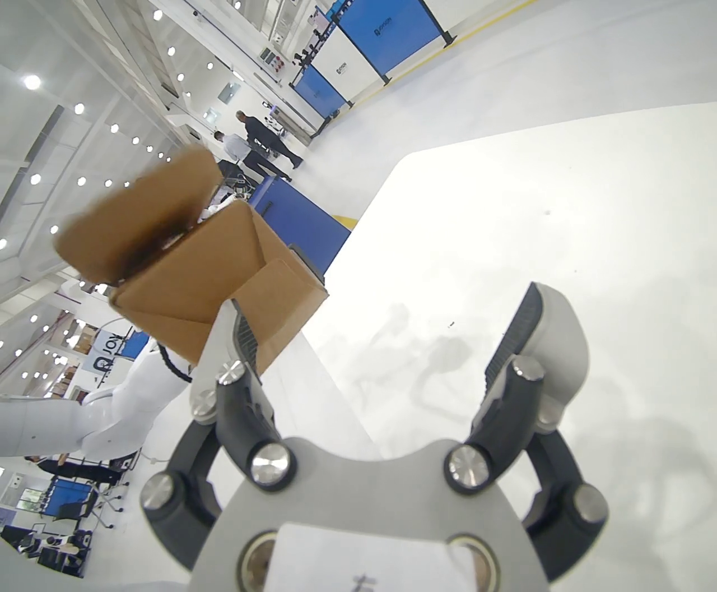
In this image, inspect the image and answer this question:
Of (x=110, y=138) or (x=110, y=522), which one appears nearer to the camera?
(x=110, y=522)

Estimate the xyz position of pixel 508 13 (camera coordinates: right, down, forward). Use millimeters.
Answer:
(1318, -2530, 2385)

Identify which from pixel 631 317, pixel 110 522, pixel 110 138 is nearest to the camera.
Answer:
pixel 631 317

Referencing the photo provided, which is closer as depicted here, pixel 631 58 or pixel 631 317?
pixel 631 317

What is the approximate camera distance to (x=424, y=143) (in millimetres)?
2251

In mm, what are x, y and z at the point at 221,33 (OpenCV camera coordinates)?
(-2445, -4068, 4088)

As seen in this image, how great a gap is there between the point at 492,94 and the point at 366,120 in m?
2.510

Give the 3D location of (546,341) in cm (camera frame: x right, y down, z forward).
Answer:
(5.1, 1.8, 7.7)

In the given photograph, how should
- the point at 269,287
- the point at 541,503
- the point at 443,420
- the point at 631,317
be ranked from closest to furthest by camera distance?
the point at 541,503, the point at 269,287, the point at 631,317, the point at 443,420

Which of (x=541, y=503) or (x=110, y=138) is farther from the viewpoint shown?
(x=110, y=138)

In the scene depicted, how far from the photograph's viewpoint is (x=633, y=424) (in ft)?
0.701

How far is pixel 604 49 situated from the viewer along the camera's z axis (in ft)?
4.386

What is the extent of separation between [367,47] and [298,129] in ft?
7.585

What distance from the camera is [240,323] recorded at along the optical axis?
0.346 feet

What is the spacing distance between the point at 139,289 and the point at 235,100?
7.309 meters

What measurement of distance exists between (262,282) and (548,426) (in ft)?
0.447

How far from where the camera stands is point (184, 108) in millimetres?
5512

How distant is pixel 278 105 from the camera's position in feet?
16.785

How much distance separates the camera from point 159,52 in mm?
4380

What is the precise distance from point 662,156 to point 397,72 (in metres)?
4.793

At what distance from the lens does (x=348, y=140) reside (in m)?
4.101

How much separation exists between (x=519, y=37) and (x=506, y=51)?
15.2 cm

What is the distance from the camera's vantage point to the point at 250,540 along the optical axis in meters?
0.046
